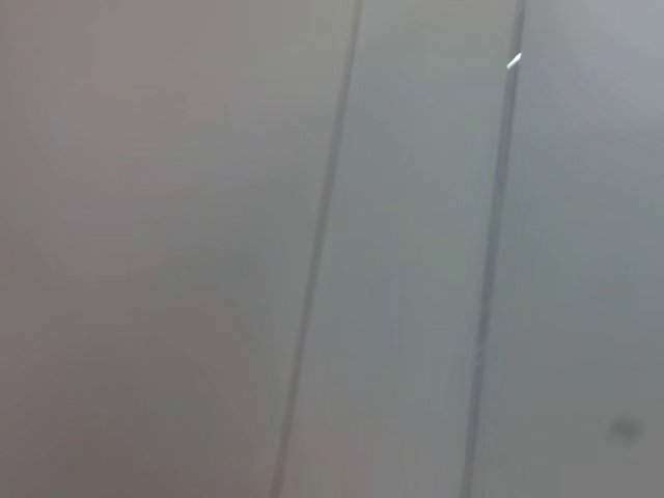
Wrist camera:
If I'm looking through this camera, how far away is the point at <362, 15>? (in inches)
Roughly 21.4 inches.
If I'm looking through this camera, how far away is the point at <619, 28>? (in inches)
Roughly 22.8 inches.
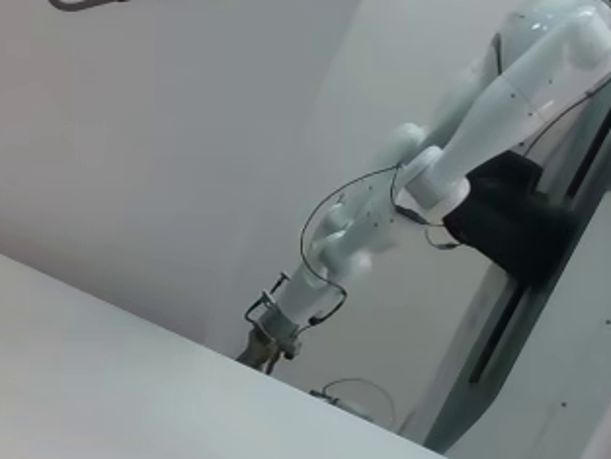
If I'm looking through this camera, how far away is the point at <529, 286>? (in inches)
Roughly 81.4 inches.
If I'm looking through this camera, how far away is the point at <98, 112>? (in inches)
Roughly 30.7 inches.
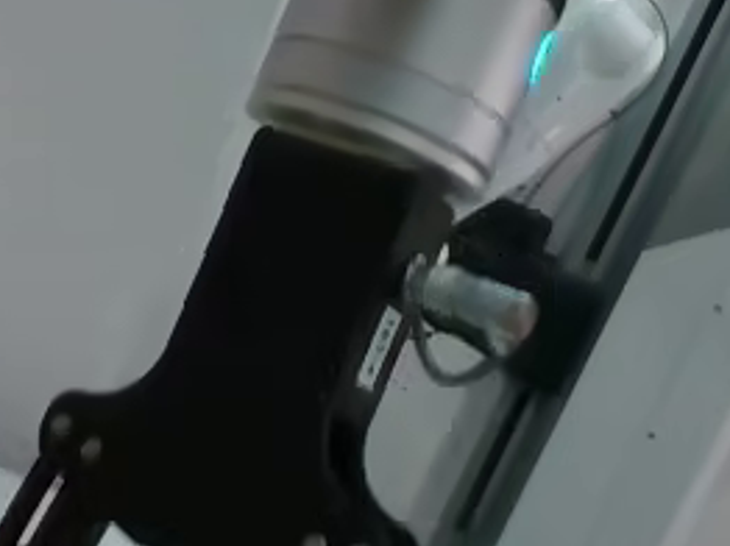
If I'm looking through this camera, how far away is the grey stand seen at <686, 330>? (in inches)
Roughly 79.2 inches.
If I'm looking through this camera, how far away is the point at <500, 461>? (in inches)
Roughly 82.9 inches.
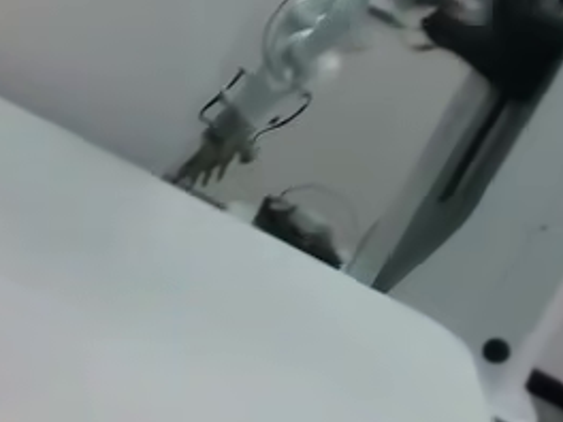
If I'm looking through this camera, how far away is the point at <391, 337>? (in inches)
Roughly 29.1 inches.
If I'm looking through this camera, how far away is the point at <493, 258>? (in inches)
Roughly 83.1 inches.
